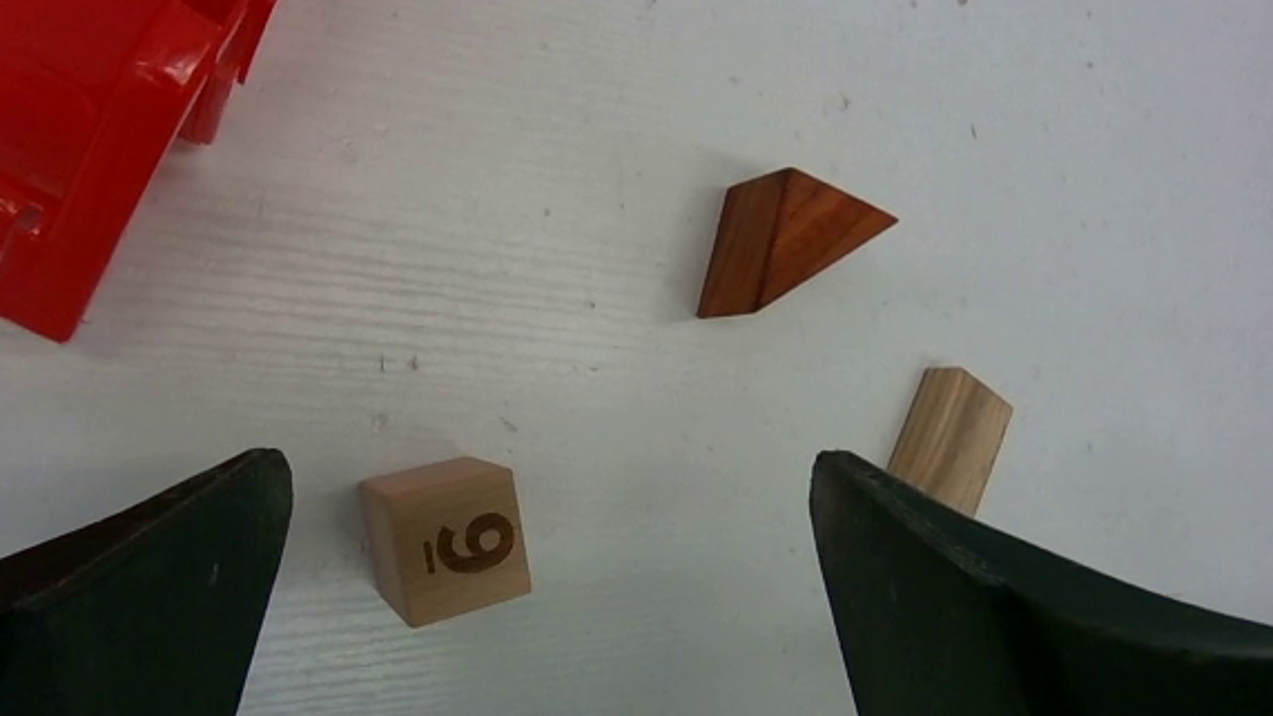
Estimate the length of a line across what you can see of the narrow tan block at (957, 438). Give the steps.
Actual span ≈ 3.4 cm
Edge pixels: (906, 418), (998, 454)
Span in pixels = √((998 − 906)² + (454 − 418)²) = 99 px
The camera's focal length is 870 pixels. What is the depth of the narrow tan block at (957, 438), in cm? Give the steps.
Depth = focal length × actual span / span in pixels = 870 × 3.4 / 99 = 29.9 cm
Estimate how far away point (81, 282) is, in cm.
15.0
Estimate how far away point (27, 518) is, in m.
0.18
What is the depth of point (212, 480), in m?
0.13
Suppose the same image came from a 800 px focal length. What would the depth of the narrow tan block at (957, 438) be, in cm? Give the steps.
Depth = focal length × actual span / span in pixels = 800 × 3.4 / 99 = 27.5 cm
